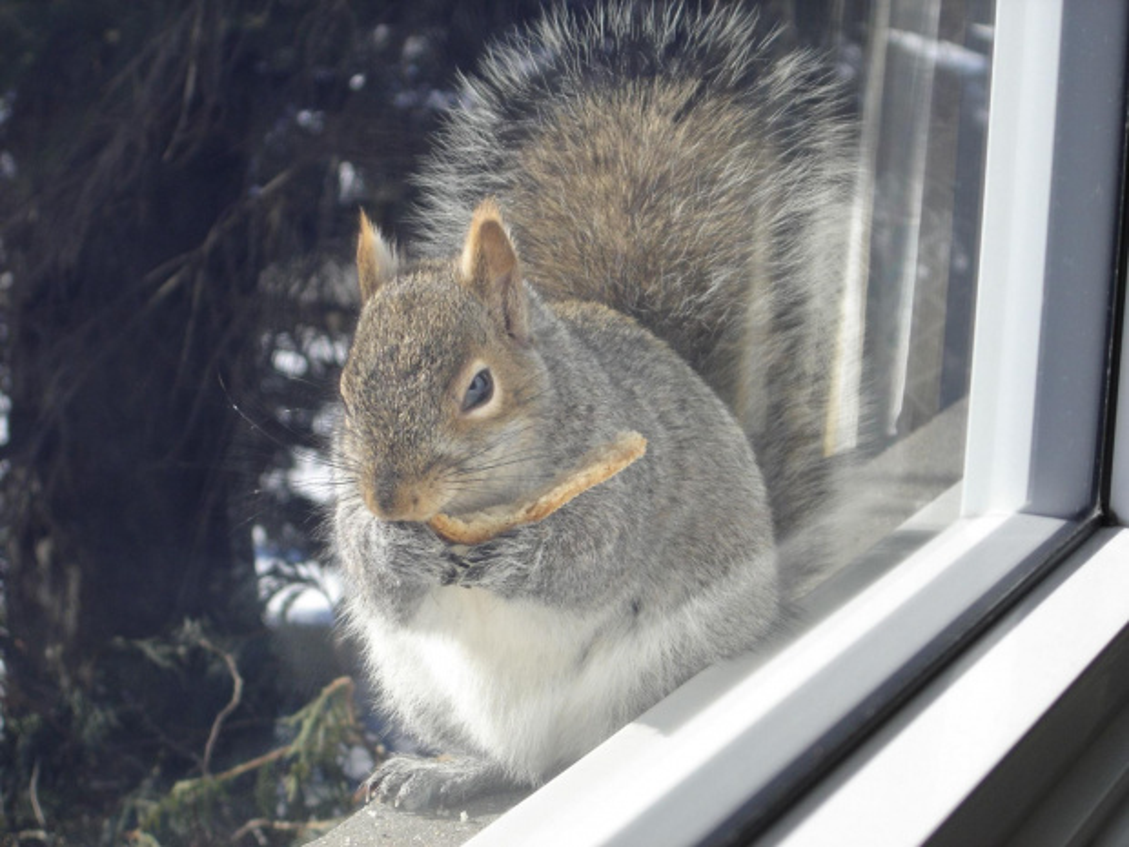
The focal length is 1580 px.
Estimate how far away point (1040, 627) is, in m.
0.333
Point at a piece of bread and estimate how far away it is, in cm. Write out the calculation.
Pixel: (545, 496)
Edge pixels: (447, 540), (645, 445)
Size in the image = √((645 - 447)² + (540 - 445)²) = 220 px
Real size ≈ 4.3 cm
Distance from the camera = focal length · real size / size in the image = 1580 · 4.3 / 220 = 30.9 cm
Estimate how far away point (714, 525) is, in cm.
34.9
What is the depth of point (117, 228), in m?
0.257
